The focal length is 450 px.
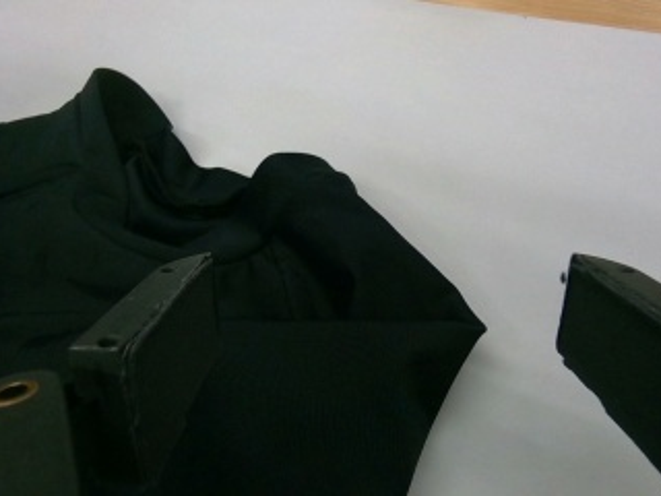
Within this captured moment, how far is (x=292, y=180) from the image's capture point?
0.516 feet

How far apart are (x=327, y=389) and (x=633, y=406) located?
0.08m

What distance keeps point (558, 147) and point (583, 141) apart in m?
0.01

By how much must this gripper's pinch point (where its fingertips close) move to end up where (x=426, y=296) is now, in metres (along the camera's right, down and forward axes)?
(0.016, 0.008, 0.025)

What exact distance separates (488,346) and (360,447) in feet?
0.17

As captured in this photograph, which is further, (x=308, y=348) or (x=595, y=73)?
(x=595, y=73)

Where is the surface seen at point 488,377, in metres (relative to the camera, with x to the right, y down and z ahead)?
(0.049, 0.040, 0.137)

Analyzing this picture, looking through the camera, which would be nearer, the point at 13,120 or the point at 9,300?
the point at 9,300

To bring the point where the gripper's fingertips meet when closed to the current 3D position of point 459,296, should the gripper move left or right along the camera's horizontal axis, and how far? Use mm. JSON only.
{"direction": "right", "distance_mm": 27}

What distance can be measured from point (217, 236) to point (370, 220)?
61mm

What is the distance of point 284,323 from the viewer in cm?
14.3

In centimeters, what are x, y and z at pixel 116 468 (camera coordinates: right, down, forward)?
(-3.1, 3.2, 6.6)

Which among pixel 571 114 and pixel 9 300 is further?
pixel 571 114

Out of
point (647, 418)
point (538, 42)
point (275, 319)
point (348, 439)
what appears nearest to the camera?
point (647, 418)

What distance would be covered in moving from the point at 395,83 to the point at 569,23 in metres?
0.11

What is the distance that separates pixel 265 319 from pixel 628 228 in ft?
0.45

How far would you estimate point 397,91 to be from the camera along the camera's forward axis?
22.5cm

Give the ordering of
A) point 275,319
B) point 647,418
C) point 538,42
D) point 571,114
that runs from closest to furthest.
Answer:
point 647,418, point 275,319, point 571,114, point 538,42

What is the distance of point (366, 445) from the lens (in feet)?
0.41

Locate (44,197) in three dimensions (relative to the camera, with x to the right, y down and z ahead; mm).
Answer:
(-118, -21, 189)

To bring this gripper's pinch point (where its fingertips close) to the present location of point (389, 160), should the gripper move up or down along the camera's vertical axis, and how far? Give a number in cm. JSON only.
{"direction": "up", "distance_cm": 4.5}

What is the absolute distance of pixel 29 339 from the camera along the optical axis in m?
0.15

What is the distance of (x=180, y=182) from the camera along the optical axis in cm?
19.8

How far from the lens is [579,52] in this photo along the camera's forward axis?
8.88 inches

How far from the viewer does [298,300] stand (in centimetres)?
15.2

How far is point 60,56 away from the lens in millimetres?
288

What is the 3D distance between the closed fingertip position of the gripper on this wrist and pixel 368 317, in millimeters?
30
